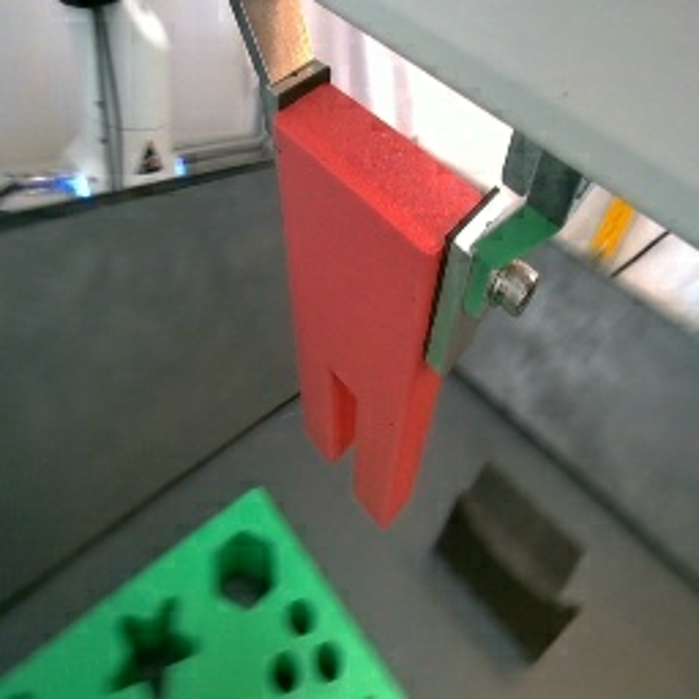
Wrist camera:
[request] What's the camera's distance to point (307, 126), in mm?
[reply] roughly 126mm
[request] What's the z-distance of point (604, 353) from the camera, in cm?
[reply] roughly 57.6cm
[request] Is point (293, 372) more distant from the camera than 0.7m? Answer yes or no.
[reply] no
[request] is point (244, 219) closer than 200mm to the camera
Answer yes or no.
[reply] no
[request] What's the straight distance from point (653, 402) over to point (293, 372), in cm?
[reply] roughly 46.3cm
